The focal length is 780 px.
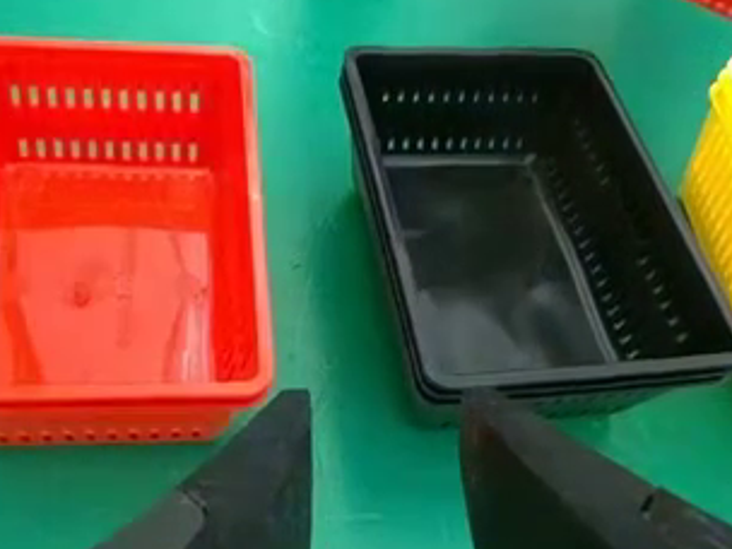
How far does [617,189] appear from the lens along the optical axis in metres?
0.313

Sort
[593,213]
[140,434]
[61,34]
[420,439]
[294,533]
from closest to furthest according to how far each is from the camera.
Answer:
1. [294,533]
2. [140,434]
3. [420,439]
4. [593,213]
5. [61,34]

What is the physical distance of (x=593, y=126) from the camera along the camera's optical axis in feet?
1.082

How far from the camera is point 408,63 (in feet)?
1.050

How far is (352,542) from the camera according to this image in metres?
0.261

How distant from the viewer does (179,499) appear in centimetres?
6.9

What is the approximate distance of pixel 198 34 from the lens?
399 millimetres

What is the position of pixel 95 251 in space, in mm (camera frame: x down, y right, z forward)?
(-9, -109, 307)

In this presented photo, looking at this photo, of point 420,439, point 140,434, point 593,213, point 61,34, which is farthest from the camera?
point 61,34

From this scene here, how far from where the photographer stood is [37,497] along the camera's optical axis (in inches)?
9.77

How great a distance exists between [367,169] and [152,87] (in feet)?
0.310

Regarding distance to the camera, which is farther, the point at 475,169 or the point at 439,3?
the point at 439,3

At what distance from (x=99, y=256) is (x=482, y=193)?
0.552ft

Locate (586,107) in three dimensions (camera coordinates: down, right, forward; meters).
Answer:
(-0.070, 0.092, 0.336)

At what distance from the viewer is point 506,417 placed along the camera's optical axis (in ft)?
0.310

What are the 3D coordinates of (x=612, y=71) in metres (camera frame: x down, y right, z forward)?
(-0.111, 0.134, 0.439)

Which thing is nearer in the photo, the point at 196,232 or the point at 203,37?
the point at 196,232

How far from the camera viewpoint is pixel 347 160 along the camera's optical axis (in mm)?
365

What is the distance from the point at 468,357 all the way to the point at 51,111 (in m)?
0.193

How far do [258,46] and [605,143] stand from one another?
183 millimetres

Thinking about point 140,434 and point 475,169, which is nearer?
point 140,434

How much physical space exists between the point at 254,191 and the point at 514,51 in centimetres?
13.7

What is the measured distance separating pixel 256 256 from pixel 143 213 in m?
0.100
